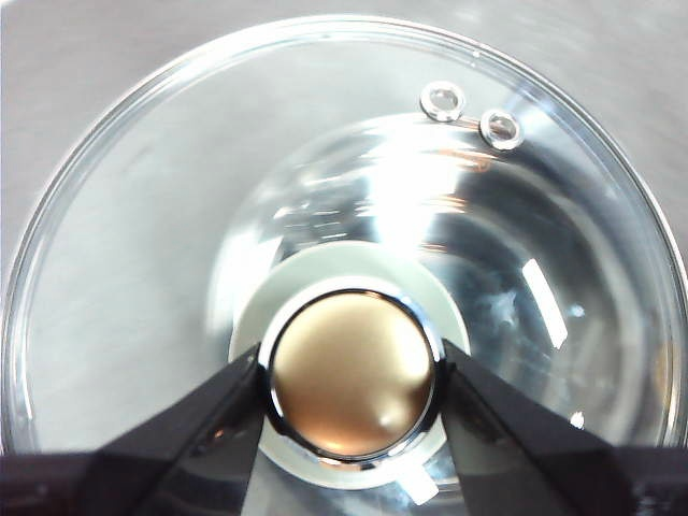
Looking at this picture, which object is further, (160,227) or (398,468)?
(160,227)

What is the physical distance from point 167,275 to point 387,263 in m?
0.323

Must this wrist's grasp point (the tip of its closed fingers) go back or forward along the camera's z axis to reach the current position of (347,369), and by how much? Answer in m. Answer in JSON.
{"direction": "back", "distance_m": 0.023}

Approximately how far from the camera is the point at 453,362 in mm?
114

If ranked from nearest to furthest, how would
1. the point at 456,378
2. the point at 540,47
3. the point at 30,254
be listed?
the point at 456,378 < the point at 30,254 < the point at 540,47

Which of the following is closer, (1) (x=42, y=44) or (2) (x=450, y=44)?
(2) (x=450, y=44)

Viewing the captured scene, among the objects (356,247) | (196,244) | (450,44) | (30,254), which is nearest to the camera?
(356,247)

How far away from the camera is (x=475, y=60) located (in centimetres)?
19.4

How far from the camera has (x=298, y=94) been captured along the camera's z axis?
0.449 m

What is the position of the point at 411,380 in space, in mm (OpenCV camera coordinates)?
(13, 27, 110)

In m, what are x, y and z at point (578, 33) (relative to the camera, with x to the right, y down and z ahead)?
(0.208, -0.207, 0.450)

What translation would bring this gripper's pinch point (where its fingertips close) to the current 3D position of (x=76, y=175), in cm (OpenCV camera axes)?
(-9.3, -5.5, 3.3)

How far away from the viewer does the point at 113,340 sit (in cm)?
39.9

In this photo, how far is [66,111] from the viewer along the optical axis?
1.505 feet

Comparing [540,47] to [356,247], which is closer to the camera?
[356,247]

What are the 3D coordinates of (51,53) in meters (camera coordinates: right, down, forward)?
(-0.293, -0.200, 0.476)

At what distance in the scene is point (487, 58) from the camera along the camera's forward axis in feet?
0.629

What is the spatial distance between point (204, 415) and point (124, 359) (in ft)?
1.134

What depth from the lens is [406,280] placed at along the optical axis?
5.21 inches

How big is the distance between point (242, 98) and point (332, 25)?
28.4cm

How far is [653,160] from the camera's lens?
419 millimetres

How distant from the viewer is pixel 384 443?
107 mm

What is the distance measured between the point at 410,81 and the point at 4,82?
38.9cm

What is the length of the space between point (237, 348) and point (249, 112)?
0.360 meters

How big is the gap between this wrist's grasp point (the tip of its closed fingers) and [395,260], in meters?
0.029

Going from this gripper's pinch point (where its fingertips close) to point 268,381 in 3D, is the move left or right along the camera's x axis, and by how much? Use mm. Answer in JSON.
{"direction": "left", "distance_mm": 19}

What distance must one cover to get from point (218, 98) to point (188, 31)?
82 millimetres
